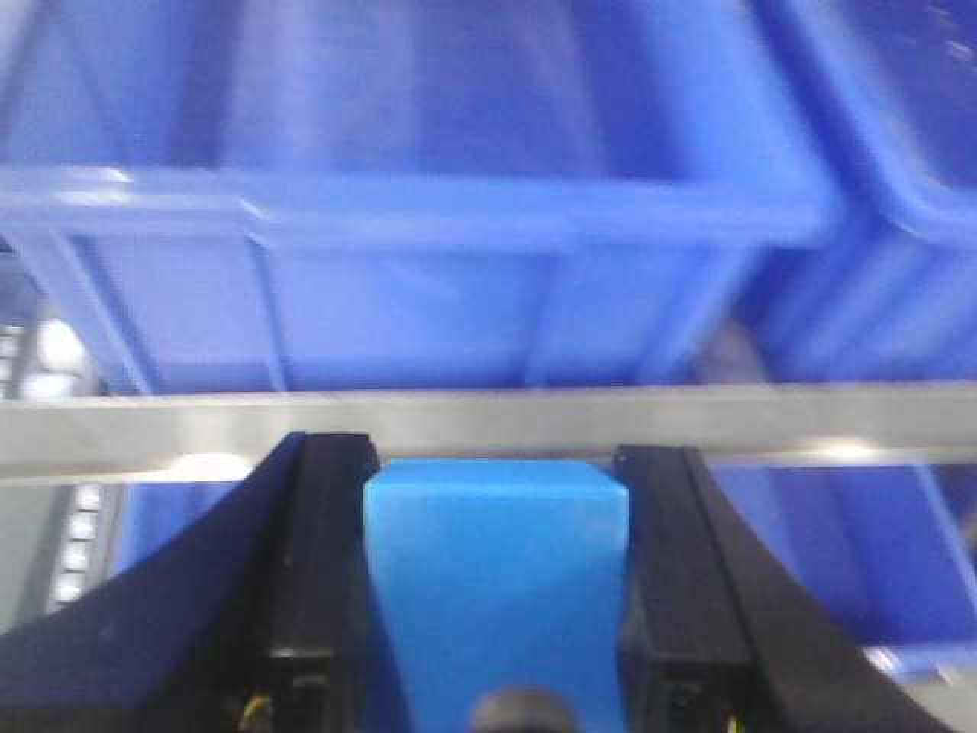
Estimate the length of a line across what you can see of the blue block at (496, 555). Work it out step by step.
Physical size ≈ 2.9 cm
Opposite edges: (496, 461), (496, 687)
Size in pixels = 687 − 461 = 226 px
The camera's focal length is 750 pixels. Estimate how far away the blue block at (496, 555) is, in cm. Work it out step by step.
Depth = focal length × physical size ÷ size in pixels = 750 × 2.9 ÷ 226 = 9.6 cm
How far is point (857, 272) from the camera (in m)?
0.392
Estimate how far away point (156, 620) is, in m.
0.070
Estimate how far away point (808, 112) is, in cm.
39.5
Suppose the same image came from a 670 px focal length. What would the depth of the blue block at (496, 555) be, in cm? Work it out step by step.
Depth = focal length × physical size ÷ size in pixels = 670 × 2.9 ÷ 226 = 8.6 cm
